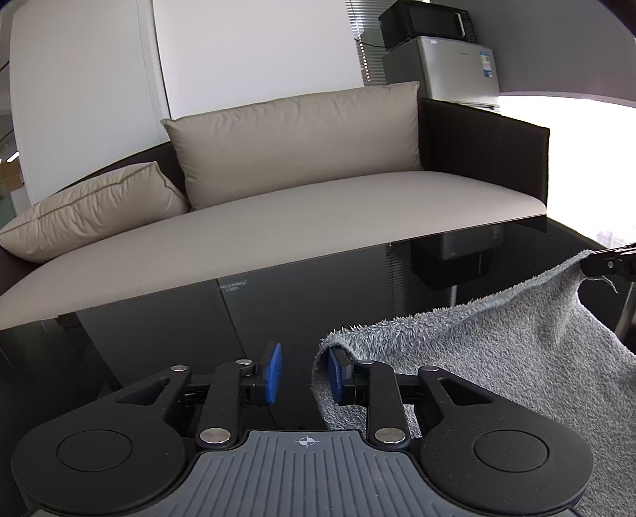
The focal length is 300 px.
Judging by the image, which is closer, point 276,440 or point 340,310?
point 276,440

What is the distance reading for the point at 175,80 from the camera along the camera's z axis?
1.076 m

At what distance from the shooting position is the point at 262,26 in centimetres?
99.3

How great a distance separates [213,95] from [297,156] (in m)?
0.597

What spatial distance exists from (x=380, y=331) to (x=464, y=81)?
1519mm

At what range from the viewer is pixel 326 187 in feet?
2.972

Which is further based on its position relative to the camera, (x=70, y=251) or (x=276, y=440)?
(x=70, y=251)

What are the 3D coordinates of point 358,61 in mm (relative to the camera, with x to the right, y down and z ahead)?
(249, -1023, 1108)

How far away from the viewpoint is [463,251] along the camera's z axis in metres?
0.323

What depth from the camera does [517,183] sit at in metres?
0.684

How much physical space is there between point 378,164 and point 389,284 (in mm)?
869

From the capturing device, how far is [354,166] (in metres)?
1.018

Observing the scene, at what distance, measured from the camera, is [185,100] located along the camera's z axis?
3.703ft

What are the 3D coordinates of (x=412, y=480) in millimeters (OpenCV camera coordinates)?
(21, 39, 46)

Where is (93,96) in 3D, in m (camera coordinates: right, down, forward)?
(-1.066, -0.914, 0.993)

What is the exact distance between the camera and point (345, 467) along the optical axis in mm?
52

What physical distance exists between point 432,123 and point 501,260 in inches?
40.05

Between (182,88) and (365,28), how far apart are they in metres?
1.173

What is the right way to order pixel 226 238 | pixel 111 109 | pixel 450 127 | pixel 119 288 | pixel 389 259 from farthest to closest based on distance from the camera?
pixel 111 109 > pixel 450 127 > pixel 226 238 > pixel 119 288 > pixel 389 259

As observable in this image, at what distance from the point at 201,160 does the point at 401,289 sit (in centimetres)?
93.6

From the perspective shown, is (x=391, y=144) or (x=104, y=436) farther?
(x=391, y=144)

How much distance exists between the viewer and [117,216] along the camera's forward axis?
0.898 metres

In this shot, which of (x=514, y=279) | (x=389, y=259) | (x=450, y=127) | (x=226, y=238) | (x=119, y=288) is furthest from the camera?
(x=450, y=127)
